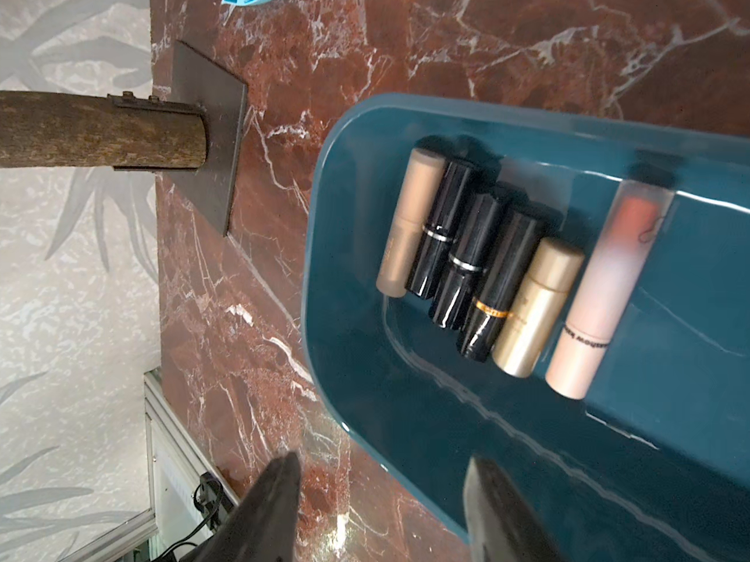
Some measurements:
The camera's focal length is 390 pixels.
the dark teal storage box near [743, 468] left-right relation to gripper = right
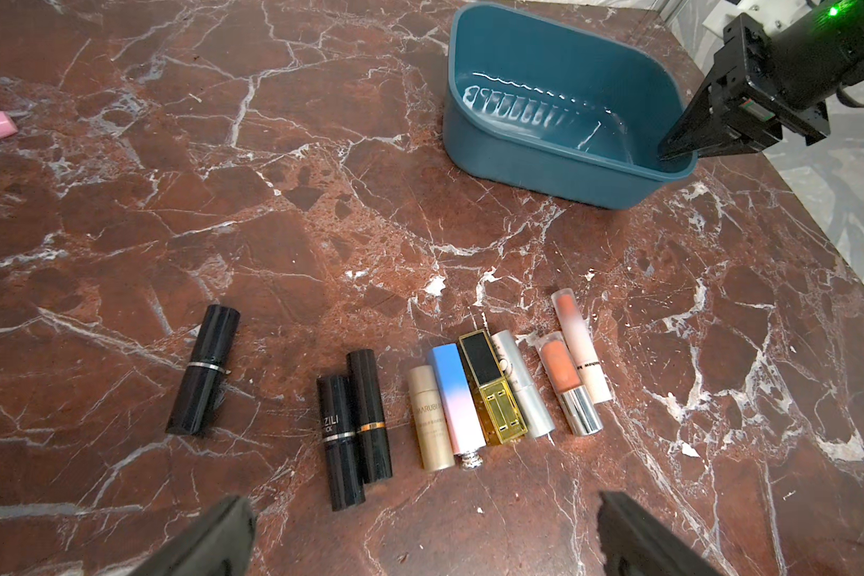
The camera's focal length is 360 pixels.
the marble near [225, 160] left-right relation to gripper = left
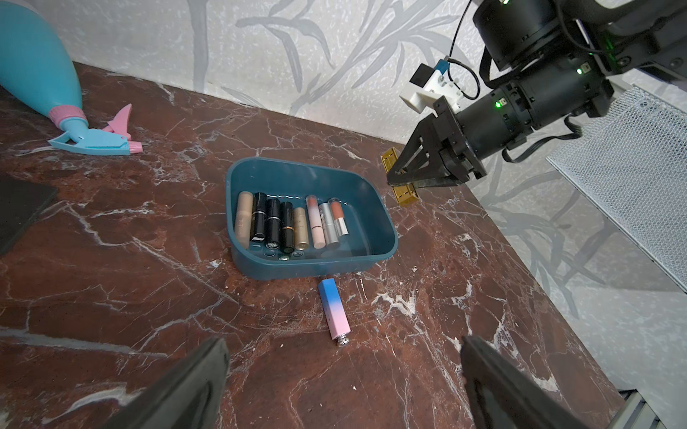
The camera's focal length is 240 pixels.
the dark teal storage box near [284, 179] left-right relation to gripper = left
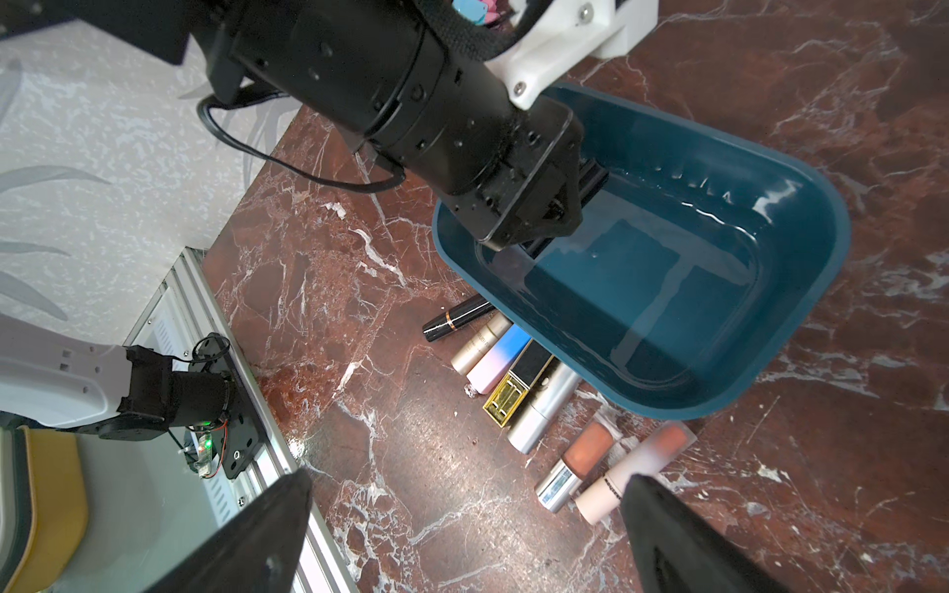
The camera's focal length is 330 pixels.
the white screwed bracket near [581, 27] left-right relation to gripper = right
